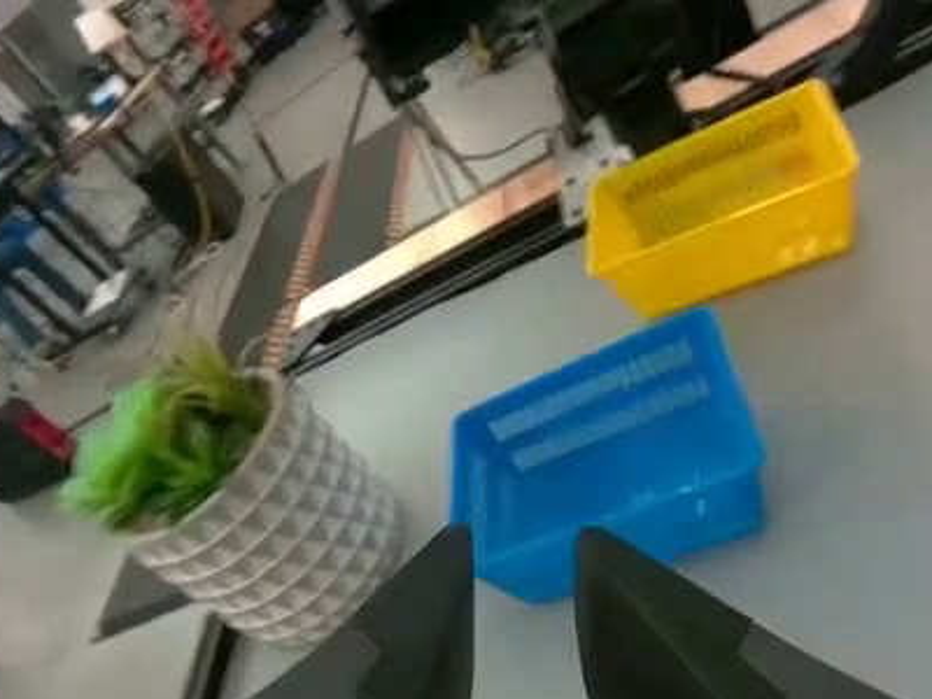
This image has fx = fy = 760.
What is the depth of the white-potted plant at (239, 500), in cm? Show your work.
True span ~ 12.3 cm
Edge pixels: (174, 585), (311, 409)
Apparent span = sqrt((311 - 174)**2 + (585 - 409)**2) = 223 px
Distance = focal length * true span / apparent span = 760 * 12.3 / 223 = 41.9 cm
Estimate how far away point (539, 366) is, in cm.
51.3
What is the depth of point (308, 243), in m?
3.289
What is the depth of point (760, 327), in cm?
42.5
